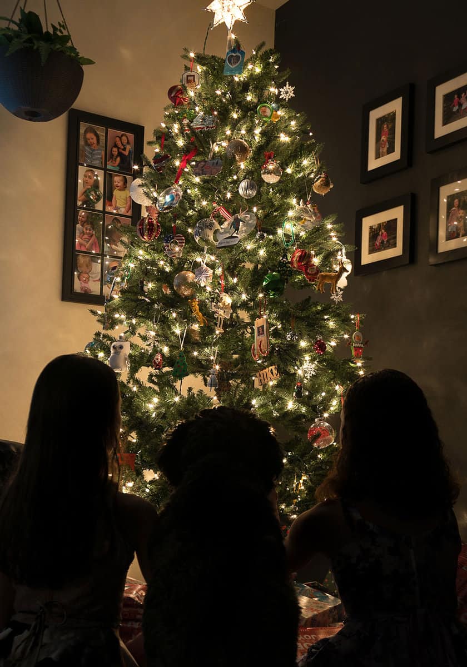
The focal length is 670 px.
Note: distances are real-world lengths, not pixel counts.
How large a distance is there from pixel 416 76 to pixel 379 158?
50 cm

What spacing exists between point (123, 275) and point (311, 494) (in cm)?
142

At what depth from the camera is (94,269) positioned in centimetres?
445

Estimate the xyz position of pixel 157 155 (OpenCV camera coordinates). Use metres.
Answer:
(-0.39, -0.91, 3.45)

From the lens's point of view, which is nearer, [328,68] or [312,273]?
[312,273]

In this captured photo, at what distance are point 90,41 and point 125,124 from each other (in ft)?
1.89

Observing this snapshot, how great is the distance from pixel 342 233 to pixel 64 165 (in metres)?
2.03

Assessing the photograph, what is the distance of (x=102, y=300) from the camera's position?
14.6 feet

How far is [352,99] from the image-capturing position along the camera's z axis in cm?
441

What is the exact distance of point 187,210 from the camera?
3438 millimetres

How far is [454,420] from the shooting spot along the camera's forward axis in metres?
3.50

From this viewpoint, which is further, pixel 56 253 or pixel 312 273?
pixel 56 253

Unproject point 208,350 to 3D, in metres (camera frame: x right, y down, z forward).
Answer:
(-0.12, 0.08, 3.21)

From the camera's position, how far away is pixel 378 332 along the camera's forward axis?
13.2 ft

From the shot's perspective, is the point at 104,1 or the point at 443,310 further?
the point at 104,1

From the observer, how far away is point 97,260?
4.46m

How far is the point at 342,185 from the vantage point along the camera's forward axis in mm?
4402

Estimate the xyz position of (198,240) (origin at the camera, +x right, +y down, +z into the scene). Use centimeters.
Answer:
(-17, -45, 328)

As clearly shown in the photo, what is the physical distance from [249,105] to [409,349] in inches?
63.3

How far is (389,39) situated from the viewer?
162 inches

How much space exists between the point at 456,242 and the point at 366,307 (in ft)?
2.52
